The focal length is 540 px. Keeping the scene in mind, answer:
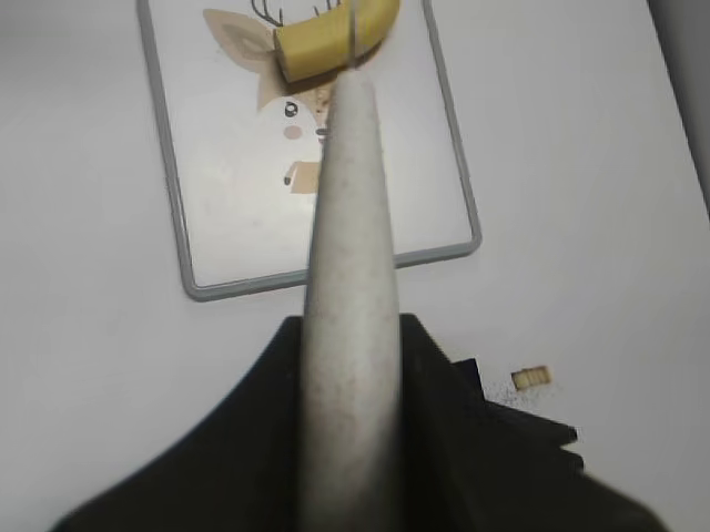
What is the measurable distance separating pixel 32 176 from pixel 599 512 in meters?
0.403

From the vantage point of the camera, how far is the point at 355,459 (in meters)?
0.084

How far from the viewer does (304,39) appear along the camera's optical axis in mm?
387

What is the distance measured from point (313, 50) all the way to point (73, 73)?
0.168 metres

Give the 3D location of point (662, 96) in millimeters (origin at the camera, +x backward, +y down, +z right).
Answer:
(-485, -131, 270)

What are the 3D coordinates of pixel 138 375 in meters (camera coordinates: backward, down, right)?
(-0.365, 0.087, -0.146)

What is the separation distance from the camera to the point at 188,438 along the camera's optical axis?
0.075m

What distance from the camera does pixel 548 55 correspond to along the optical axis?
0.466m

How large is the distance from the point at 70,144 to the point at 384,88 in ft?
0.758

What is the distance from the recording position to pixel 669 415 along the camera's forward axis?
445 mm

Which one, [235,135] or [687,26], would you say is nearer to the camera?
[235,135]

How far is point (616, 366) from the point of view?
17.34 inches

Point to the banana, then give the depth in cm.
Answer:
(332, 38), 38.9 cm

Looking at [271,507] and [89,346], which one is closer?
[271,507]

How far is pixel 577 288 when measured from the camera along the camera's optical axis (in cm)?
44.3

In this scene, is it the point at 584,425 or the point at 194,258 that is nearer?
the point at 194,258

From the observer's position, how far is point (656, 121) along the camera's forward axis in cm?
48.0

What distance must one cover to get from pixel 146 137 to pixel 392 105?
184 mm
